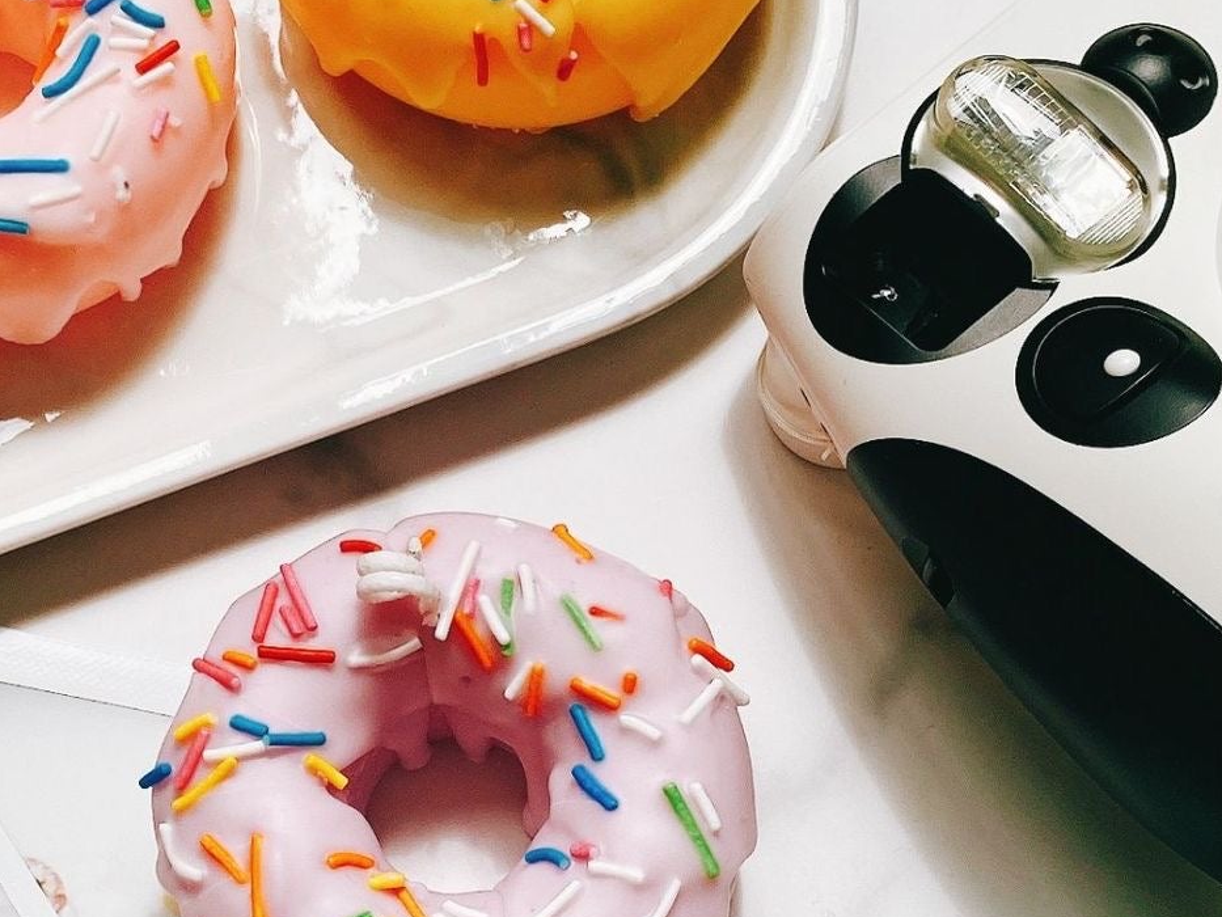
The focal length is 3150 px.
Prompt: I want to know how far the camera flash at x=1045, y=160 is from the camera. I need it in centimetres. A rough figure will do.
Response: ~40 centimetres

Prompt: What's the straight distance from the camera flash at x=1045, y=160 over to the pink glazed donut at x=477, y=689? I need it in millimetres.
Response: ~99 millimetres

